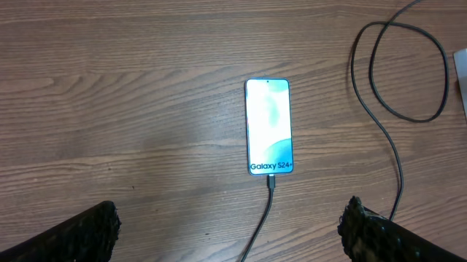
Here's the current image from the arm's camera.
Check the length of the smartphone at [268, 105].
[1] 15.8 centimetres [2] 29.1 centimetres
1
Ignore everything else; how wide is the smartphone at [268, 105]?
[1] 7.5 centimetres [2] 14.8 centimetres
1
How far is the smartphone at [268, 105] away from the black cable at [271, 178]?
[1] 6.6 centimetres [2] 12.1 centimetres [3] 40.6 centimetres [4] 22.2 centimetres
2
